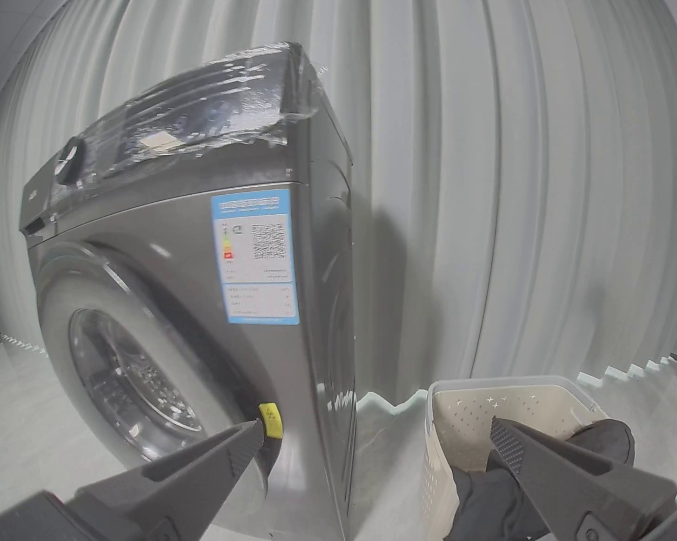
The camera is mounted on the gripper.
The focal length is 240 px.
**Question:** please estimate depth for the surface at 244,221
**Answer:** around 7.4in

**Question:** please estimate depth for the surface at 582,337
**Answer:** around 26.1in

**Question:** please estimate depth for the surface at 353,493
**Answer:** around 19.2in

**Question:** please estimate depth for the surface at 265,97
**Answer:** around 6.2in

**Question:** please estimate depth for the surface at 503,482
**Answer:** around 7.9in

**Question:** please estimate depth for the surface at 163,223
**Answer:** around 7.8in

